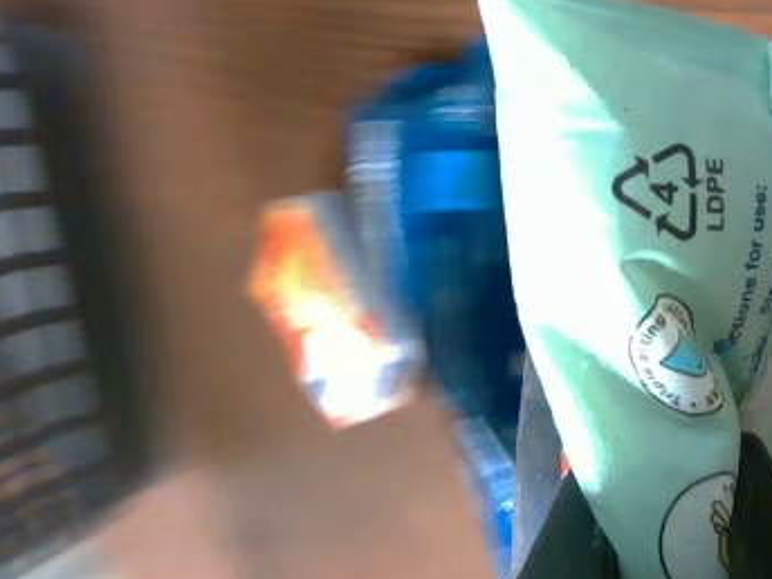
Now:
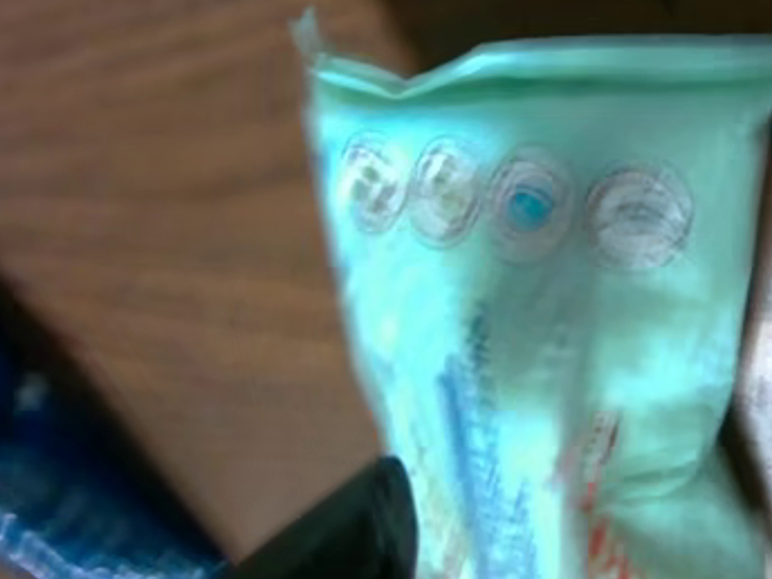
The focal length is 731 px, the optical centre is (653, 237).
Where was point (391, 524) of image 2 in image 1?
on the gripper
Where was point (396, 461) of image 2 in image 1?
on the gripper
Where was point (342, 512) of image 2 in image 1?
on the gripper
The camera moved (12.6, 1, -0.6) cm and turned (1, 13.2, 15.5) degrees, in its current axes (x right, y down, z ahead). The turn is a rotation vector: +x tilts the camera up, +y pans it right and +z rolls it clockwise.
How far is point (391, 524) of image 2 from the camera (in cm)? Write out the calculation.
Match in image 1: it moves with the camera, so can't triangulate
Depth by eye ≈ 9.3 cm
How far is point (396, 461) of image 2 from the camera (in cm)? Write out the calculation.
Match in image 1: it moves with the camera, so can't triangulate
Depth by eye ≈ 9.6 cm
